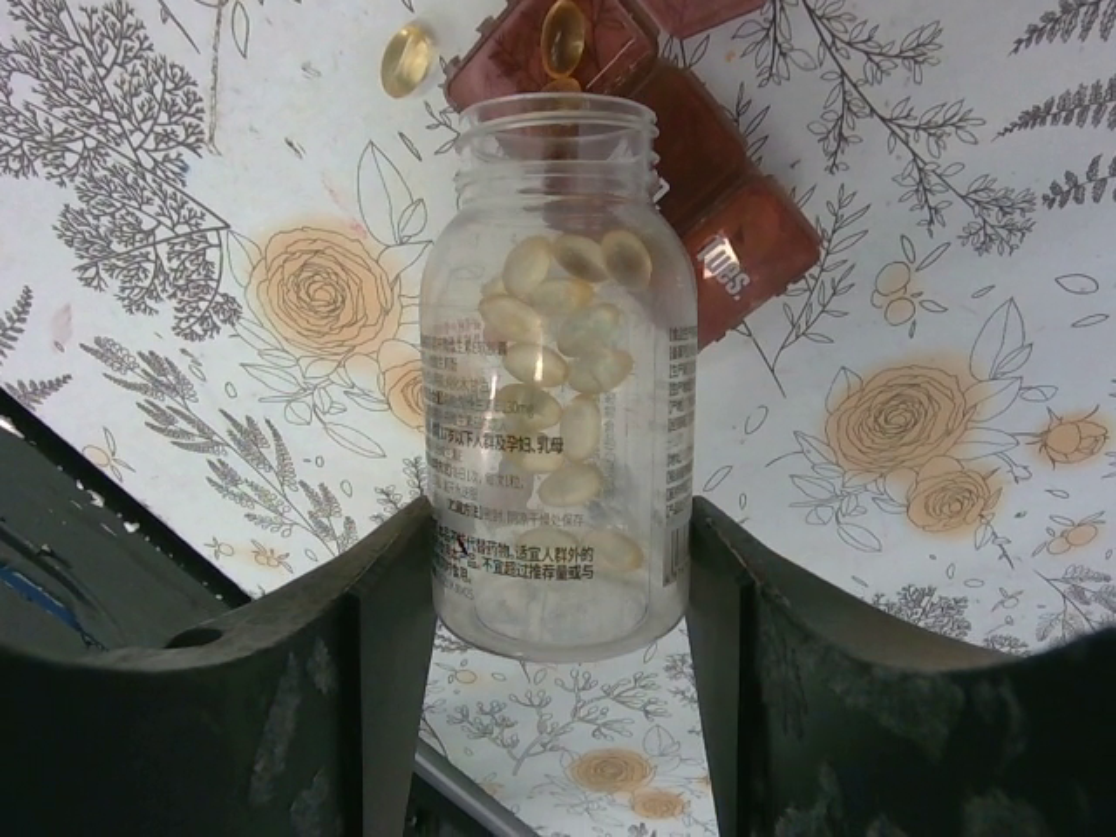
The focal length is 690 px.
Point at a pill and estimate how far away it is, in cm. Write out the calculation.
Location: (576, 483)
Endpoints: (540, 501), (598, 472)
Apparent size = √((598 − 540)² + (501 − 472)²) = 65 px
Actual size ≈ 1.0 cm
Depth = focal length × actual size ÷ apparent size = 690 × 1.0 ÷ 65 = 10.6 cm
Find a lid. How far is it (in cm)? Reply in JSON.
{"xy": [501, 65], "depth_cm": 13.7}
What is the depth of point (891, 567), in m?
0.244
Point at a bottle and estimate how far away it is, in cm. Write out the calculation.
Location: (560, 309)
Endpoints: (558, 95), (558, 661)
Apparent size = 661 − 95 = 566 px
Actual size ≈ 9.3 cm
Depth = focal length × actual size ÷ apparent size = 690 × 9.3 ÷ 566 = 11.3 cm
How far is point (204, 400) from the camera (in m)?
0.208
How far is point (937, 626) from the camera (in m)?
0.262
